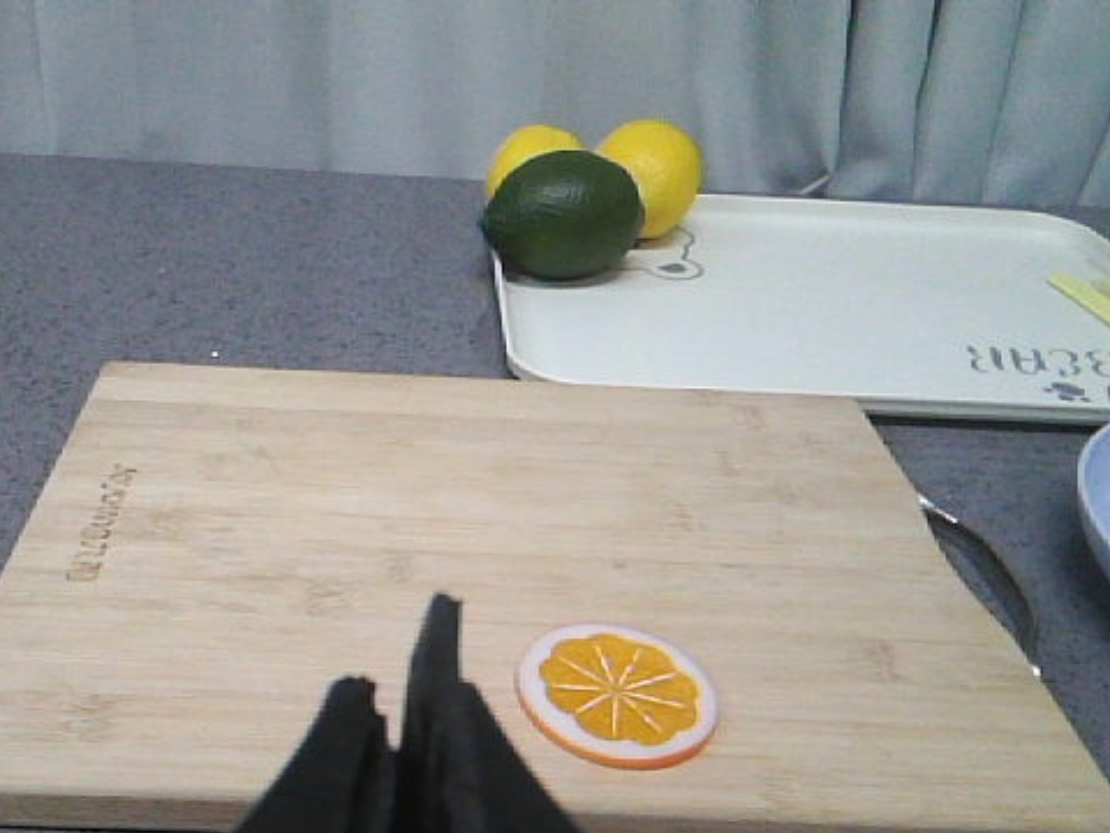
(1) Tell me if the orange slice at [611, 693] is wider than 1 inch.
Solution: Yep.
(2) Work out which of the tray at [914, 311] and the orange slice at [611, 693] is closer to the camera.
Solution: The orange slice.
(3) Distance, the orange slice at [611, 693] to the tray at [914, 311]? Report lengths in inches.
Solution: 15.2 inches.
